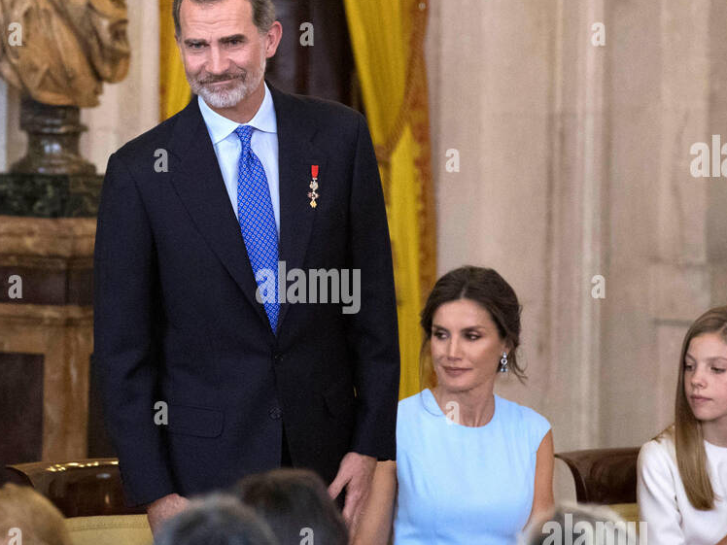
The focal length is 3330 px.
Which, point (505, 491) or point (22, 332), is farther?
point (22, 332)

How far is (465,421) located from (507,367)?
0.81 feet

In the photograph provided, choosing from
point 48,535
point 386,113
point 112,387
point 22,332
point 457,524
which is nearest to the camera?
point 48,535

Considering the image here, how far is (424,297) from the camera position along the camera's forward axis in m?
13.4

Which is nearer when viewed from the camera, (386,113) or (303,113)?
(303,113)

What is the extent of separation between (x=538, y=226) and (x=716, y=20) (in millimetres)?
1386

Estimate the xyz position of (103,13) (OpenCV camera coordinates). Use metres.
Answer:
(-0.90, -0.90, 11.58)

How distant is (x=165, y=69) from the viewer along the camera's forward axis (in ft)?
43.4

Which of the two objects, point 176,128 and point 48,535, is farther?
point 176,128

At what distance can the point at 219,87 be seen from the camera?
639 cm

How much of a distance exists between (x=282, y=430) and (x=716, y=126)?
5.99 metres

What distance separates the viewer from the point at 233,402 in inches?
259

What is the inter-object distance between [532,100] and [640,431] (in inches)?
55.5

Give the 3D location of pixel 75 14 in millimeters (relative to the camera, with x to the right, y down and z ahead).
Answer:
(-990, -888, 11433)

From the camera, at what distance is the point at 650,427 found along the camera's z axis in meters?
12.8

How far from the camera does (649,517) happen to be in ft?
26.0

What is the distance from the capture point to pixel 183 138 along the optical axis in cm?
669

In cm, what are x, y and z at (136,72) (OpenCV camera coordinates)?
(-90, -80, 1327)

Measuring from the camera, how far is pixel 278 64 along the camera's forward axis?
13.8 m

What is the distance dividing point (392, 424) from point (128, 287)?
65 cm

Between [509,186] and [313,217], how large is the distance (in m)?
6.66

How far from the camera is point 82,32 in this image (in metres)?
11.5

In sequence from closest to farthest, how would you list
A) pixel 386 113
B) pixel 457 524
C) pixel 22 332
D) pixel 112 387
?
pixel 112 387 < pixel 457 524 < pixel 22 332 < pixel 386 113
